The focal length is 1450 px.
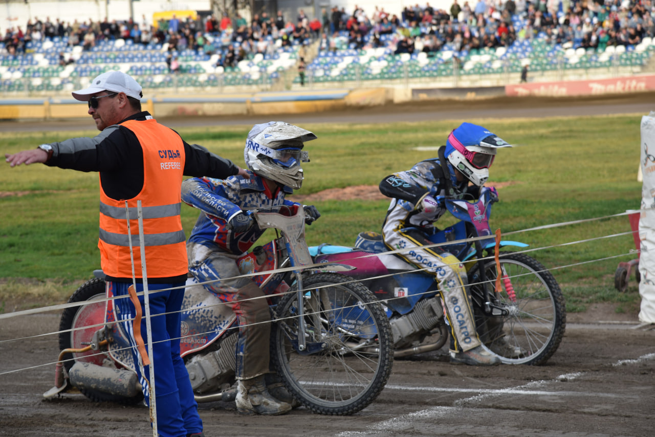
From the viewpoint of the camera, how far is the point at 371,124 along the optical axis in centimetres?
5419

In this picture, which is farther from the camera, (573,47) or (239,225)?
(573,47)

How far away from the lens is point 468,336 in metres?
11.3

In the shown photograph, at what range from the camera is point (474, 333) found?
11.3 m

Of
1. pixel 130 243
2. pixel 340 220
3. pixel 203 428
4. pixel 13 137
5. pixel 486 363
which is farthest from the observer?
pixel 13 137

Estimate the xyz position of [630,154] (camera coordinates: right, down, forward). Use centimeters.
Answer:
(730, -153, 3491)

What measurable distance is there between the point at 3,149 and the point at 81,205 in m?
18.5

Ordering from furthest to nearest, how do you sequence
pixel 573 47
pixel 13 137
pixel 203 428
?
pixel 573 47
pixel 13 137
pixel 203 428

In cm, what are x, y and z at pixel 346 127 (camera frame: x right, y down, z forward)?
(70, -335, 5316)

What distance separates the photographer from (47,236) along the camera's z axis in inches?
934

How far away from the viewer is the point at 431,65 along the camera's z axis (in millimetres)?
65187

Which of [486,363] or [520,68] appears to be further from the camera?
[520,68]

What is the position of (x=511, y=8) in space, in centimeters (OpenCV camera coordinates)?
(936, -1069, 7375)

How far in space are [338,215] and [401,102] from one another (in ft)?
129

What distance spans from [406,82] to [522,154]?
28710mm

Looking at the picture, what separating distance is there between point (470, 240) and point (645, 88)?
4620 cm

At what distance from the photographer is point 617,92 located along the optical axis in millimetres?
56937

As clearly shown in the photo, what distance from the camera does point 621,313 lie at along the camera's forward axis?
14.5 metres

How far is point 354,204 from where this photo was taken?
87.6ft

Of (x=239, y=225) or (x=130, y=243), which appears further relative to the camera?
(x=239, y=225)

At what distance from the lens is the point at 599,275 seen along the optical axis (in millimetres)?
17109

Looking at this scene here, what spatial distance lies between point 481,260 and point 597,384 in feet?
5.68

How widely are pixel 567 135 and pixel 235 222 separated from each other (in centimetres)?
3389
